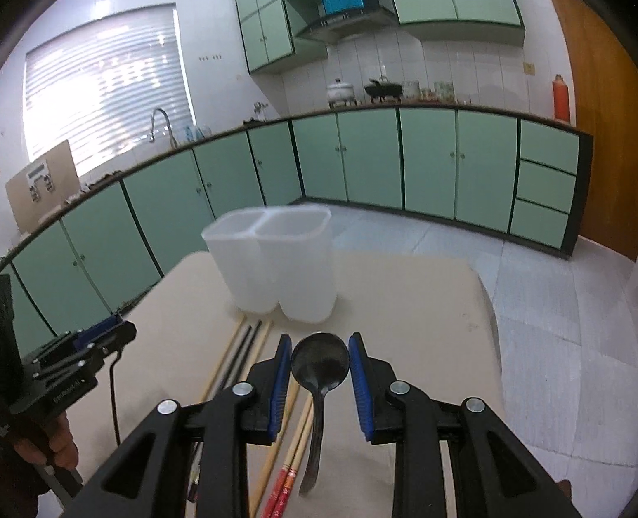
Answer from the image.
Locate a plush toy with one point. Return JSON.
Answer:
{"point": null}
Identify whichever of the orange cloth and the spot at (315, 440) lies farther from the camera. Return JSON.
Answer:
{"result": null}
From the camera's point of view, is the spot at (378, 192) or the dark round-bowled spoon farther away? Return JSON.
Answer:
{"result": "spot at (378, 192)"}
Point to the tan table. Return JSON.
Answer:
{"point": [423, 308]}
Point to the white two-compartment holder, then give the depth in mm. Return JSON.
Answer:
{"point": [274, 258], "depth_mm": 249}
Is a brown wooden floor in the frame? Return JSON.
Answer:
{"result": false}
